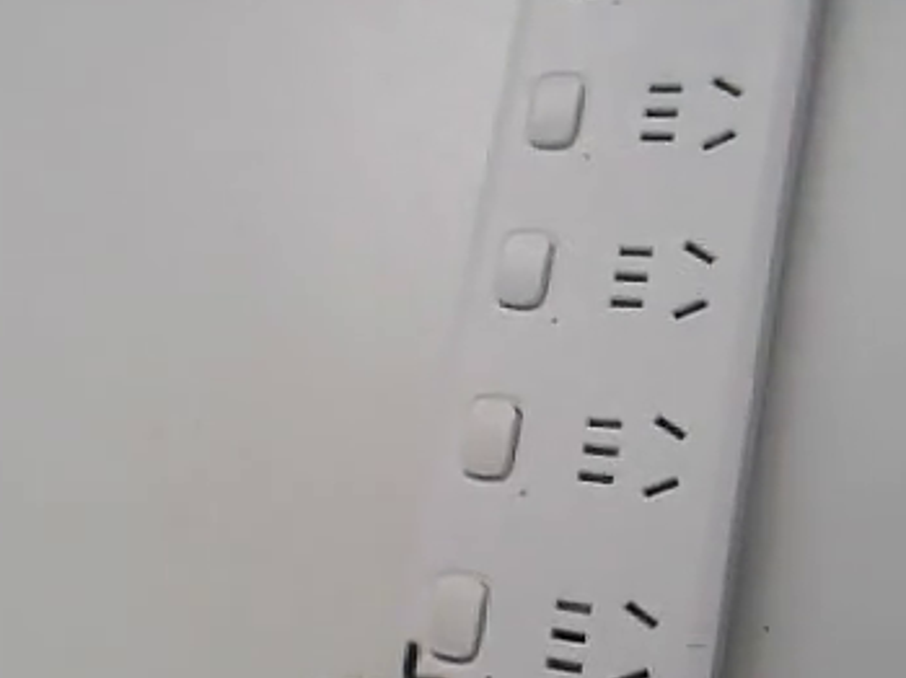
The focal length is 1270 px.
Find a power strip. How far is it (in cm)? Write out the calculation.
Position in the image: (614, 324)
Endpoints: (459, 326), (761, 372)
Apparent span = sqrt((761 - 459)^2 + (372 - 326)^2) = 305 px
True span: about 7.0 cm
Distance = focal length * true span / apparent span = 1270 * 7.0 / 305 = 29.1 cm
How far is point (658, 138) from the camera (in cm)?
30.5
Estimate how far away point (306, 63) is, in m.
0.377
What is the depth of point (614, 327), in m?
0.293
